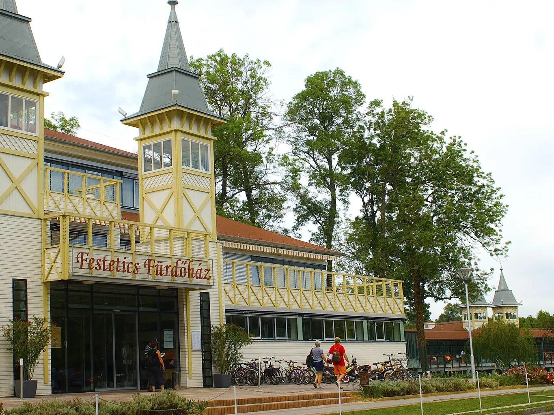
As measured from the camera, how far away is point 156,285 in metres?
26.1

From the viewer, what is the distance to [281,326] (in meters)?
34.9

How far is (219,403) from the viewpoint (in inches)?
823

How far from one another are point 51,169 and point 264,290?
10274 millimetres

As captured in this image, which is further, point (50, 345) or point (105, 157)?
point (105, 157)

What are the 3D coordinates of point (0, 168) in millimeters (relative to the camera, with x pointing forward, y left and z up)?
(23788, 8365, 1189)

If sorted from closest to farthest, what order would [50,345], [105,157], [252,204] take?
1. [50,345]
2. [105,157]
3. [252,204]

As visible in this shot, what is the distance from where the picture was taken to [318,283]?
131 ft

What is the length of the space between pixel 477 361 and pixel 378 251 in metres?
21.7

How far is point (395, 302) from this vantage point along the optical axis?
44.1 m

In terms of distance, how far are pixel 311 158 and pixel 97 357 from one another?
114 feet

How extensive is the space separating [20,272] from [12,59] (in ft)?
21.7

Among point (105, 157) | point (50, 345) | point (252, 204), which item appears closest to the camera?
point (50, 345)

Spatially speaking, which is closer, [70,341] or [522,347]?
[70,341]

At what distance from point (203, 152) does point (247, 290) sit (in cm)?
617

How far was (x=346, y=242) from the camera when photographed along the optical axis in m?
56.6

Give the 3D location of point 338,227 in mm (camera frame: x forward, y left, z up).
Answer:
(57644, -4516, -1476)

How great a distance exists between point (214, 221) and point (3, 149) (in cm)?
998

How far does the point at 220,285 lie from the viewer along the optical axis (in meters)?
30.4

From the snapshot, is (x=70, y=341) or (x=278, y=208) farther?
(x=278, y=208)

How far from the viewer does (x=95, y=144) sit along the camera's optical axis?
38.4 meters

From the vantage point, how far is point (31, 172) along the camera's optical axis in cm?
2477

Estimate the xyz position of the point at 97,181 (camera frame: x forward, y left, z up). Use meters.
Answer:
(35.23, 8.05, 1.16)
